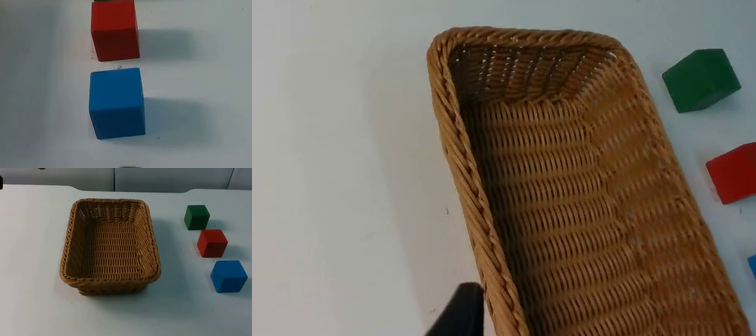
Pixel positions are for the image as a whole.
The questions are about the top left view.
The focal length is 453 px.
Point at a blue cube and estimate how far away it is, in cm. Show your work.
Pixel: (117, 102)
Opposite edges: (112, 70), (119, 137)
Span in the image = √((119 − 112)² + (137 − 70)²) = 67 px
Actual span ≈ 6.7 cm
Distance = focal length × actual span / span in the image = 453 × 6.7 / 67 = 45.3 cm
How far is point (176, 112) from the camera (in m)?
0.47
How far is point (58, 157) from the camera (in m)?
0.44
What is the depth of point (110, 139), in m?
0.45
